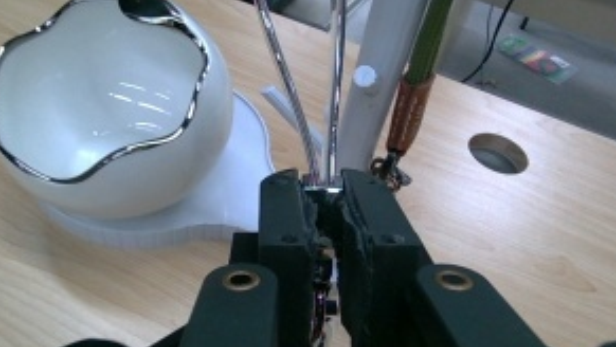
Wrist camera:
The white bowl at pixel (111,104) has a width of 4.7 inches.
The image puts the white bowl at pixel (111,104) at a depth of 11.9 inches.
